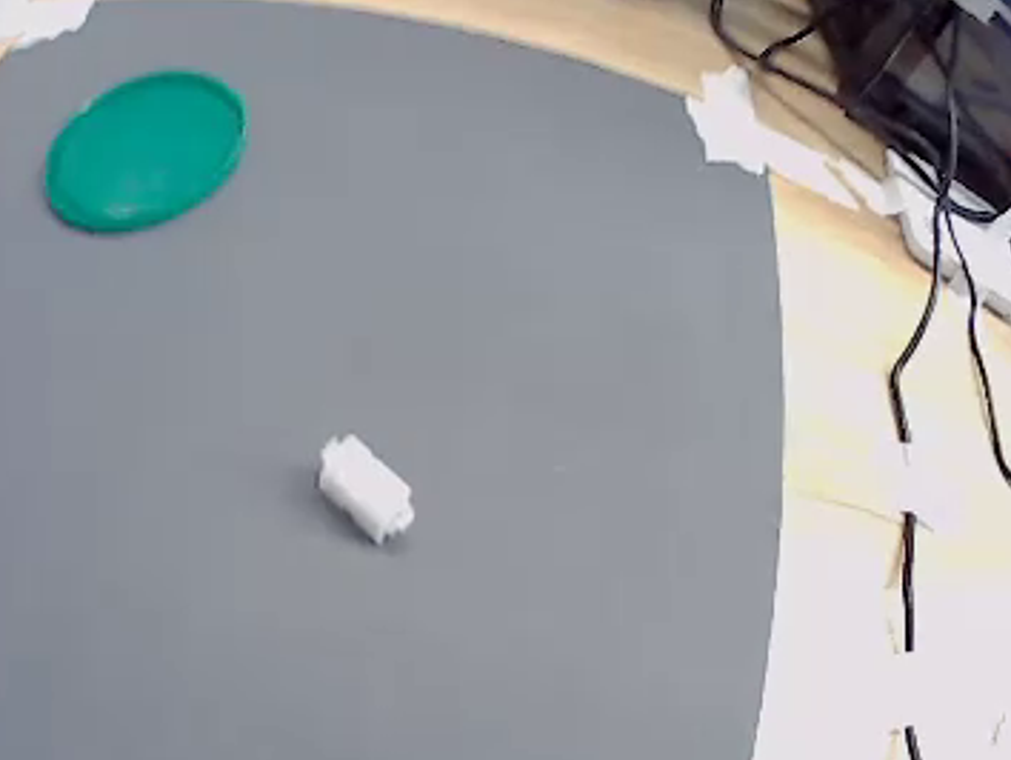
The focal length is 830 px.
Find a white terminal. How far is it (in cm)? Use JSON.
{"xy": [369, 492], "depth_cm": 21.4}
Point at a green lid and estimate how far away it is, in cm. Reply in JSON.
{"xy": [144, 152], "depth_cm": 25.9}
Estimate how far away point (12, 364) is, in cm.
22.3
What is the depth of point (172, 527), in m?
0.219
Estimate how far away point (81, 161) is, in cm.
25.2
